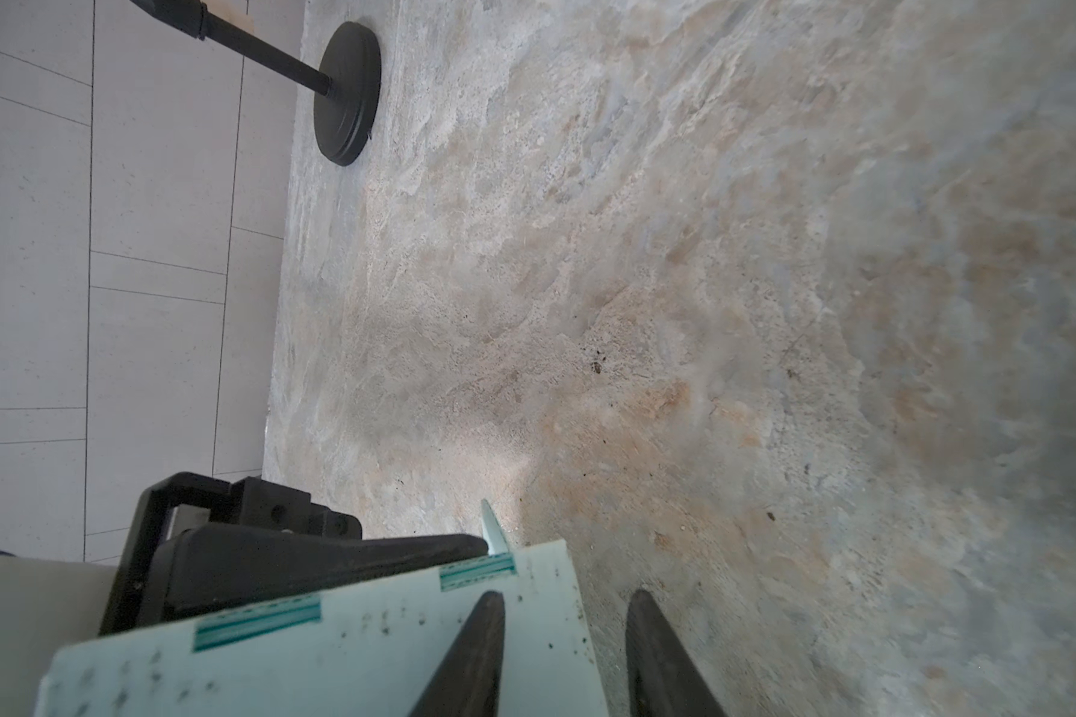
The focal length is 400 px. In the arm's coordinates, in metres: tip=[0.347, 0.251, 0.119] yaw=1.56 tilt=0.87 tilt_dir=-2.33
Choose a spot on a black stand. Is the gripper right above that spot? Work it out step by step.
Black stand: at (347, 94)
Where the gripper would land: (711, 524)
Error right in the image ≈ -0.306 m
Error up in the image ≈ 0.319 m
Image right, in the arm's axes = (cos(yaw), sin(yaw)) = (cos(1.56), sin(1.56)) = (0.011, 1.000)
Image up, in the arm's axes = (-sin(yaw), cos(yaw)) = (-1.000, 0.011)
Move = error right · image right + error up · image up = -0.306 · (0.011, 1.000) + 0.319 · (-1.000, 0.011) = (-0.322, -0.302) m
Goal = tip + move = (0.347, 0.251) + (-0.322, -0.302) = (0.025, -0.051) m
Length of the move = √((-0.322)² + (-0.302)²) = 0.441 m
Lined up (within 0.02 m)? 0.441 ≥ 0.02, so no
